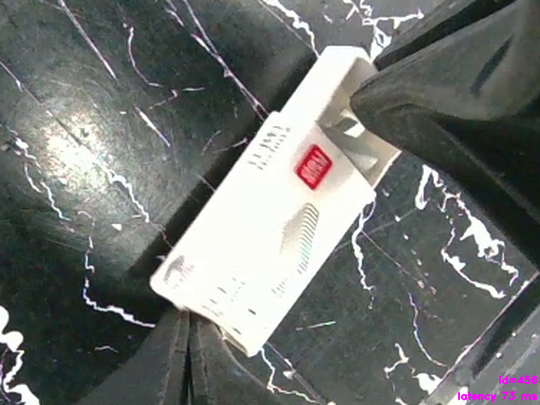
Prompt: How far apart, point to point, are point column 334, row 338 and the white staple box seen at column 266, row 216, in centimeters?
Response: around 6.5 centimeters

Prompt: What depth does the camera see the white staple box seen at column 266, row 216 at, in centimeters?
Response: around 13.3 centimeters

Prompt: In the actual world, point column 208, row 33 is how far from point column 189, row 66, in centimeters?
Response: around 0.9 centimeters

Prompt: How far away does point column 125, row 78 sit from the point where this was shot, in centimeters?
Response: around 12.4 centimeters

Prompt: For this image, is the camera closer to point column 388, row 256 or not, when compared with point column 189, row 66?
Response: no

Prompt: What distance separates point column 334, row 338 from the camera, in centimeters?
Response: around 18.0 centimeters

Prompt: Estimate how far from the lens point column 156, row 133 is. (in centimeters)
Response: around 13.1 centimeters

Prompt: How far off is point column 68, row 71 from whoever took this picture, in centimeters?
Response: around 11.7 centimeters

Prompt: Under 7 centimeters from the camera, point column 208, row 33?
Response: no

